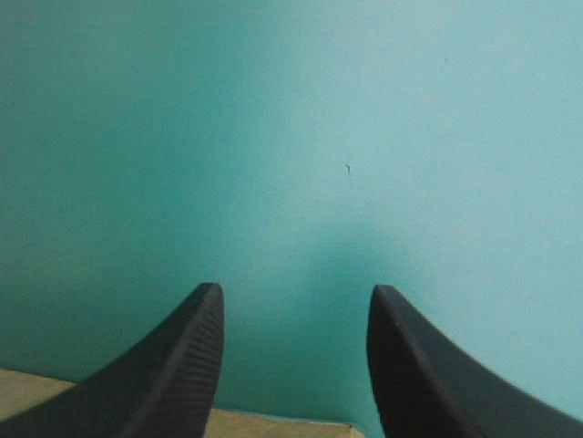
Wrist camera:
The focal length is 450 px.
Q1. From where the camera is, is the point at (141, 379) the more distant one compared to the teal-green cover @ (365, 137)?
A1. nope

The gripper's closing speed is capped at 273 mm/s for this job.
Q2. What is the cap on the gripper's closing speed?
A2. 273 mm/s

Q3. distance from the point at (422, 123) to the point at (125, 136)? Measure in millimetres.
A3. A straight line from the point at (422, 123) to the point at (125, 136) would be 195 mm long.

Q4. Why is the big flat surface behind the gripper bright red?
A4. It isn't red; it's teal-green.

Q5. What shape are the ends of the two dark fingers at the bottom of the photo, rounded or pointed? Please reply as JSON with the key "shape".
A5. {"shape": "rounded"}

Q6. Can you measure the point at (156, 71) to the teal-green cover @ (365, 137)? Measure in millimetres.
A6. The Euclidean distance from the point at (156, 71) to the teal-green cover @ (365, 137) measures 149 mm.

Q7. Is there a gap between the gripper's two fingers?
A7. Yes, the two fingers are apart with a gap between them.

